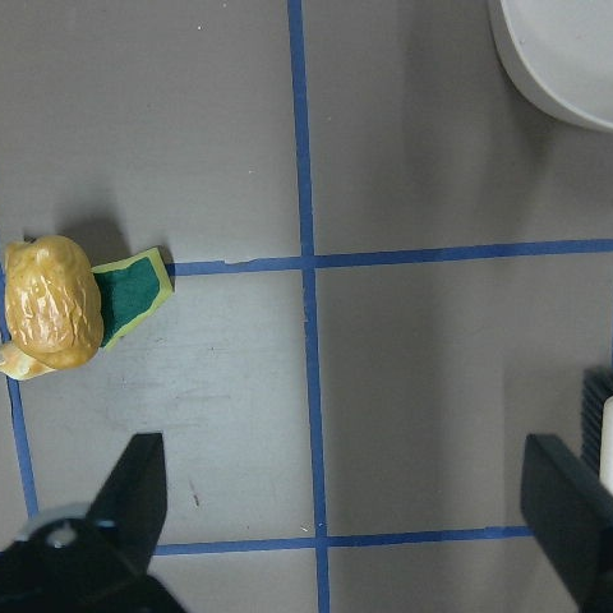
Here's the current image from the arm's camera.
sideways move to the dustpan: right 197 mm
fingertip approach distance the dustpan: 306 mm
